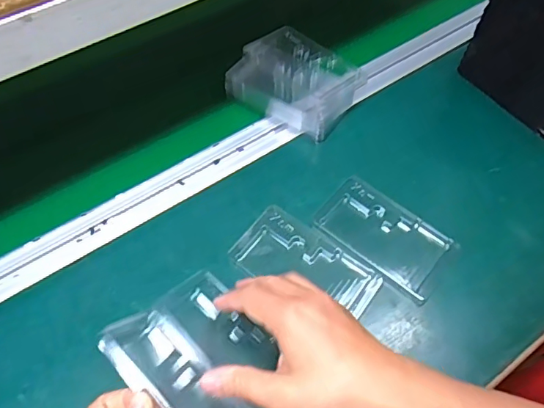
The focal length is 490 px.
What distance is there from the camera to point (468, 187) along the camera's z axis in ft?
1.618

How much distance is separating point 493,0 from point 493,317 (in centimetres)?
31.7

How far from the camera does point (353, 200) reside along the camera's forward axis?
48.1 centimetres

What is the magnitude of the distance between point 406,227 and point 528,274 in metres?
0.118

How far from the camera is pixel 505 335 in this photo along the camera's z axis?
1.370ft

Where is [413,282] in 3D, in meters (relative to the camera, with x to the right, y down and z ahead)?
(0.129, 0.072, 0.444)

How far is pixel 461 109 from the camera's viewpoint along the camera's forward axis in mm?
561

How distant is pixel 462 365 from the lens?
405 millimetres

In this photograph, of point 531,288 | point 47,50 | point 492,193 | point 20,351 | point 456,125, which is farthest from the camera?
point 456,125

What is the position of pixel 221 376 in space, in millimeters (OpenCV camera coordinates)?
(-33, 114, 325)

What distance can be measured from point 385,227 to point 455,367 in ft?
0.454

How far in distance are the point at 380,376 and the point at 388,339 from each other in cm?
11.3

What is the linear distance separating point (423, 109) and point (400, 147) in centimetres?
6.7

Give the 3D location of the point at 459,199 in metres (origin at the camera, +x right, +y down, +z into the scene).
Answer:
(0.185, -0.005, 0.483)

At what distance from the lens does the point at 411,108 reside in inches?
22.11

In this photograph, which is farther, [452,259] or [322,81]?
[322,81]

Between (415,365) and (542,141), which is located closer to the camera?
(415,365)

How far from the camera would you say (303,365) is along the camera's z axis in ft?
1.022

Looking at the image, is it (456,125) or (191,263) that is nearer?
(191,263)

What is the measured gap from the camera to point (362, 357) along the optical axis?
31.1cm

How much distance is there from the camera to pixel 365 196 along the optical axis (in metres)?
0.481

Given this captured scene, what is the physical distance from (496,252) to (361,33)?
2.232 feet

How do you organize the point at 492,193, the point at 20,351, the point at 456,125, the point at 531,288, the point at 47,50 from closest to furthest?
1. the point at 47,50
2. the point at 20,351
3. the point at 531,288
4. the point at 492,193
5. the point at 456,125
